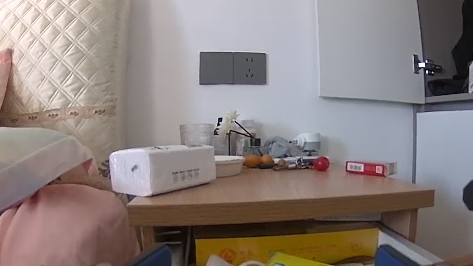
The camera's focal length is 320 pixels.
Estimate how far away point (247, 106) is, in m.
0.79
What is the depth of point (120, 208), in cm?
53.8
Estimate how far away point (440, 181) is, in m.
0.81
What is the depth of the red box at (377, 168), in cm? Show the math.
True size ≈ 9.7 cm
Opposite edges: (345, 167), (396, 169)
Size in pixels = √((396 - 345)² + (169 - 167)²) = 51 px
Depth = focal length · true size / size in pixels = 320 · 9.7 / 51 = 60.9 cm
